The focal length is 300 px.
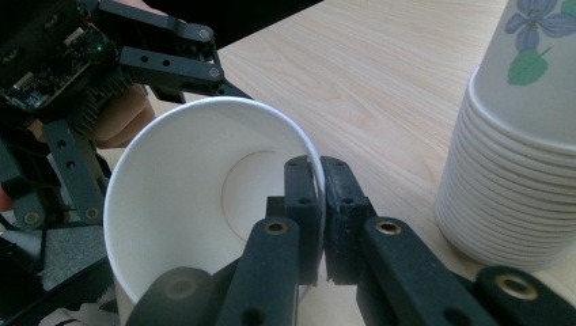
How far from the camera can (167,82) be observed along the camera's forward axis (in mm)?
150

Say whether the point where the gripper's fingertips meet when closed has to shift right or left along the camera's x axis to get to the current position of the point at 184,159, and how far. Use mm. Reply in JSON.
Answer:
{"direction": "left", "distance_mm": 46}

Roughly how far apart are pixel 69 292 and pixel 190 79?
0.380m

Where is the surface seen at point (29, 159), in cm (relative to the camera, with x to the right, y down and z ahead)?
(-11.0, -0.1, 12.5)

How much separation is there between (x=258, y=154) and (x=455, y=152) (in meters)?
0.102

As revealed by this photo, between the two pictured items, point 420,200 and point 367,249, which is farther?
point 420,200

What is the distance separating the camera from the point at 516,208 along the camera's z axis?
0.434 ft

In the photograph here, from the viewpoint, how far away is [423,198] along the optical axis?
0.213m

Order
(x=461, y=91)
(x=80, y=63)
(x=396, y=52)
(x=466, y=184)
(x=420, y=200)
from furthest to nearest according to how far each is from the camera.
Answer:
1. (x=396, y=52)
2. (x=461, y=91)
3. (x=420, y=200)
4. (x=466, y=184)
5. (x=80, y=63)

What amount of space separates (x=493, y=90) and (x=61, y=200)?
0.186 metres

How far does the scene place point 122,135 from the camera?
0.601ft

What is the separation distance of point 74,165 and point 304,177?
4.14 inches

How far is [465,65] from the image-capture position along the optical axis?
0.304 metres

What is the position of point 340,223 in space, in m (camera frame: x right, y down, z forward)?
(0.014, 0.016, 0.076)

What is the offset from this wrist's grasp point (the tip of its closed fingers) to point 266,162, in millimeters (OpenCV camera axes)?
(-19, -7, 29)

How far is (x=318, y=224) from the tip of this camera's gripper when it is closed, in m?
0.036

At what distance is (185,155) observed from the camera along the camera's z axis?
10.6 centimetres

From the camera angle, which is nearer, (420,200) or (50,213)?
(50,213)

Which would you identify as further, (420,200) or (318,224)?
(420,200)

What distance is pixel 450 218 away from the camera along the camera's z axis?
0.176 metres

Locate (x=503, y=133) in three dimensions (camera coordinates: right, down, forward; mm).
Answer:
(85, -11, 116)

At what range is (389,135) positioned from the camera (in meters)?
0.262

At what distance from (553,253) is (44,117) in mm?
254

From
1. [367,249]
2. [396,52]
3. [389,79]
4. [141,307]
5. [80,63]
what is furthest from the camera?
[396,52]

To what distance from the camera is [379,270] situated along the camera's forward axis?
0.200 ft

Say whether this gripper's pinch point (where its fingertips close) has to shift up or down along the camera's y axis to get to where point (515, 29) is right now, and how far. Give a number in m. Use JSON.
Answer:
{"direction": "up", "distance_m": 0.053}

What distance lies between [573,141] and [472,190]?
5.1 centimetres
